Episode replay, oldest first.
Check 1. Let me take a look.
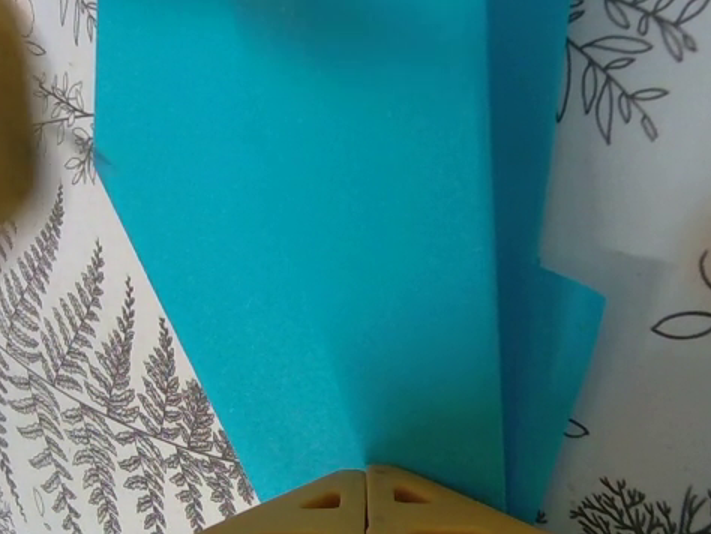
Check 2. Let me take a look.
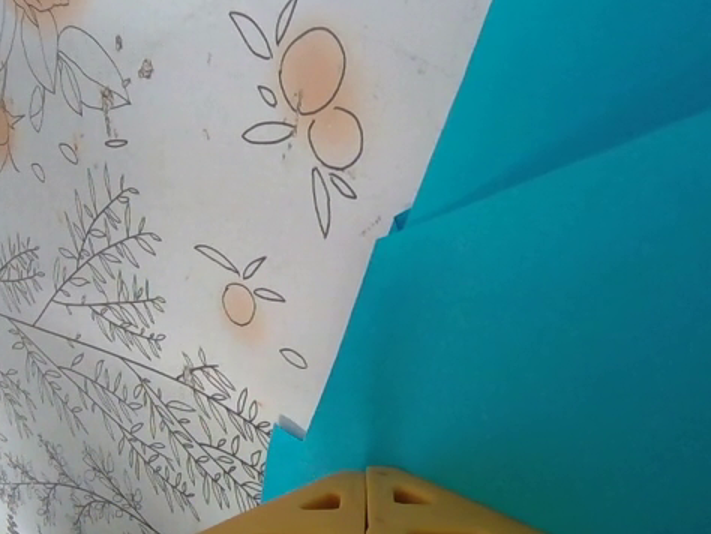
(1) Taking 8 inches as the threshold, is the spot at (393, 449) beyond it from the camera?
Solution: No.
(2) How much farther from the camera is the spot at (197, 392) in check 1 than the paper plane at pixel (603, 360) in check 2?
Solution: 2.1 inches.
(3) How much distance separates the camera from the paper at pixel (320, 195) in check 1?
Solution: 3.6 inches.
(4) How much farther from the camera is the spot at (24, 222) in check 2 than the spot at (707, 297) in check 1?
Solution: 3.4 inches.
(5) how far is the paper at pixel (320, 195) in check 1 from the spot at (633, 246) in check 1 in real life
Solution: 1.8 inches.
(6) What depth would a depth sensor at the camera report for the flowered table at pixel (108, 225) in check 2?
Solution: 4.9 inches.
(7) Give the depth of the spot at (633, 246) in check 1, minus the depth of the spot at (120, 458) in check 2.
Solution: -3.0 inches.
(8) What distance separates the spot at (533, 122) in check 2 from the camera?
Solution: 2.6 inches.
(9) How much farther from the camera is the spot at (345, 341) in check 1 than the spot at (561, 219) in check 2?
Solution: 1.1 inches.
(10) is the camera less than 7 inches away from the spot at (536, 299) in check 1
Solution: Yes.
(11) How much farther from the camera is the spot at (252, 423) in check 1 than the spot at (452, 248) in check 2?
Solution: 1.3 inches.
